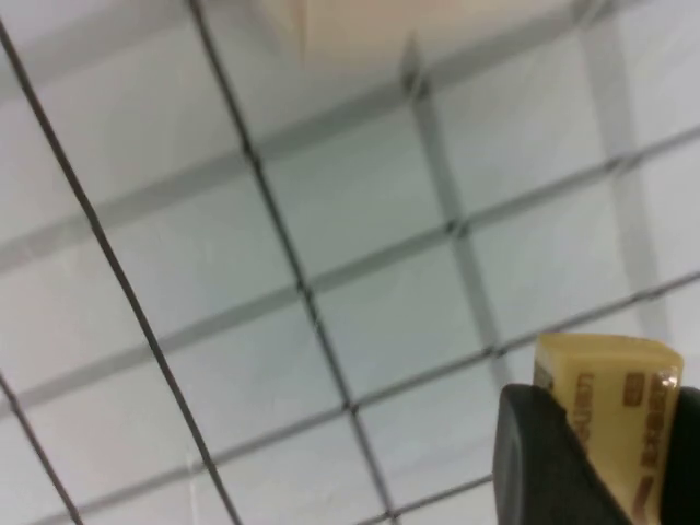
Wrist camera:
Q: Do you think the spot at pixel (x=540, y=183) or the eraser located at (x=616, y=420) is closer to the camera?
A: the eraser located at (x=616, y=420)
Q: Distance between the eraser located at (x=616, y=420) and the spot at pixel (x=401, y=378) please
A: 11.9cm
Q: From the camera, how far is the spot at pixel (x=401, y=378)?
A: 22.3cm
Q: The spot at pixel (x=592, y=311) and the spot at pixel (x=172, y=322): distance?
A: 13.8cm
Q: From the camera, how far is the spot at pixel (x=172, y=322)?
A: 21.5cm
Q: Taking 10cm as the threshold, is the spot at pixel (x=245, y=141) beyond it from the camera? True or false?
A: true
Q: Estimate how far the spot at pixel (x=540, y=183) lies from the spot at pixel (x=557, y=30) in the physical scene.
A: 4.5cm
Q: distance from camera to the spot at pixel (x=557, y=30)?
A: 19.8cm
